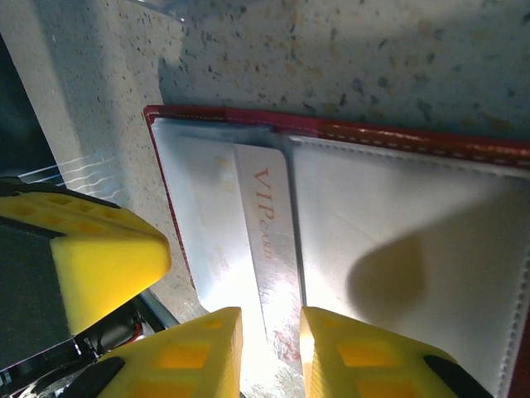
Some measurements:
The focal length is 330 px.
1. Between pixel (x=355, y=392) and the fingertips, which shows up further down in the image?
pixel (x=355, y=392)
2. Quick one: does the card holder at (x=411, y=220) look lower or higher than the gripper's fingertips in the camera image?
higher
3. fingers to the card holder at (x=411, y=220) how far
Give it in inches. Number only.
1.9
